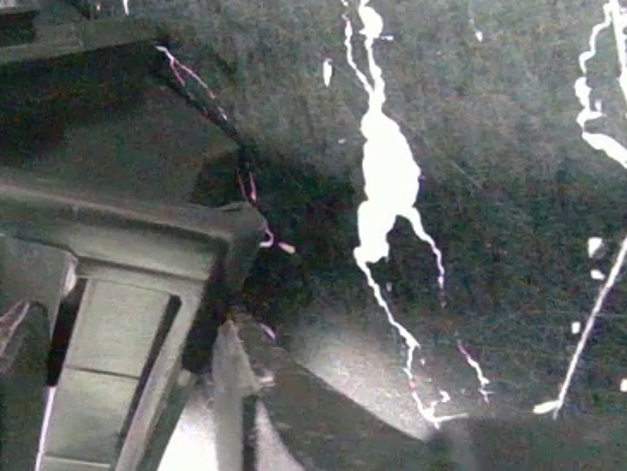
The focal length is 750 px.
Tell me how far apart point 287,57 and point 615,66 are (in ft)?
0.179

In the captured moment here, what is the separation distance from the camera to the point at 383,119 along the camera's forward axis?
0.127 meters

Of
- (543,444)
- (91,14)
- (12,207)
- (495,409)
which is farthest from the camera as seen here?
(91,14)

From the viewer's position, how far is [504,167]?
11.7 centimetres

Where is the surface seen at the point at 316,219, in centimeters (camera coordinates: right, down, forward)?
(0.0, -0.3, 14.3)

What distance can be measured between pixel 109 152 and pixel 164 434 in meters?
0.060

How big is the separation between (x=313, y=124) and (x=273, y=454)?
0.075 meters

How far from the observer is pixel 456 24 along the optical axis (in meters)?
0.115

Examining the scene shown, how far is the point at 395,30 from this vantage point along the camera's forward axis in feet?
0.398

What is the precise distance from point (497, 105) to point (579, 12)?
0.017 m

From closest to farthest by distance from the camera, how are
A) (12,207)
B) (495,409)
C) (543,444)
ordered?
(543,444), (12,207), (495,409)

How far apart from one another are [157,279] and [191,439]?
0.083 metres

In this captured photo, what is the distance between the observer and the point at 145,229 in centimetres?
11.6

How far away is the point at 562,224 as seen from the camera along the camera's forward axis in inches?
4.51

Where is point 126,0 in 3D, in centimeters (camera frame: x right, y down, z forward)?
(-4.1, -5.2, 15.8)

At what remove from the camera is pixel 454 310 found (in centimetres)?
13.0

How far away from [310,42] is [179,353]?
0.197 feet

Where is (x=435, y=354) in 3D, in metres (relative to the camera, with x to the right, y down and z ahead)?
(0.020, 0.021, 0.136)

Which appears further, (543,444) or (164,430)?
(164,430)

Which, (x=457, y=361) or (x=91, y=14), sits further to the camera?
(x=91, y=14)

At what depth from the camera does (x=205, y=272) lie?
12.4 cm

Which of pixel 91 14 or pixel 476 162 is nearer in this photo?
pixel 476 162

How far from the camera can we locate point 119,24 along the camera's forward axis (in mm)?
153
